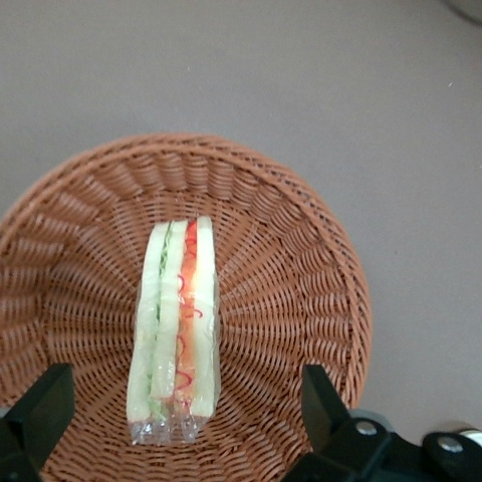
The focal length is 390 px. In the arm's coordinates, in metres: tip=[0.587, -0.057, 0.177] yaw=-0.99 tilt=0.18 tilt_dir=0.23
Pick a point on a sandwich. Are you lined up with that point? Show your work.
Sandwich: at (174, 330)
Where the gripper would land: (191, 335)
Offset right in the picture ≈ -0.011 m
Offset up in the picture ≈ 0.002 m
Picture right, in the arm's axes = (cos(yaw), sin(yaw)) = (cos(-0.99), sin(-0.99)) = (0.549, -0.836)
Picture up, in the arm's axes = (-sin(yaw), cos(yaw)) = (0.836, 0.549)
Move = offset right · picture right + offset up · picture up = -0.011 · (0.549, -0.836) + 0.002 · (0.836, 0.549) = (-0.004, 0.010) m
Target = tip + move = (0.587, -0.057) + (-0.004, 0.010) = (0.583, -0.047) m
Length of the move = √((-0.004)² + 0.010²) = 0.011 m
Lined up (within 0.02 m)? 0.011 < 0.02, so yes
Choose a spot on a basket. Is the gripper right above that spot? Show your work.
Basket: at (26, 272)
Where the gripper would land: (191, 335)
Offset right in the picture ≈ -0.127 m
Offset up in the picture ≈ 0.034 m
Picture right, in the arm's axes = (cos(yaw), sin(yaw)) = (cos(-0.99), sin(-0.99)) = (0.549, -0.836)
Picture up, in the arm's axes = (-sin(yaw), cos(yaw)) = (0.836, 0.549)
Move = offset right · picture right + offset up · picture up = -0.127 · (0.549, -0.836) + 0.034 · (0.836, 0.549) = (-0.041, 0.125) m
Target = tip + move = (0.587, -0.057) + (-0.041, 0.125) = (0.546, 0.068) m
Length of the move = √((-0.041)² + 0.125²) = 0.132 m
Lined up (within 0.02 m)? 0.132 ≥ 0.02, so no
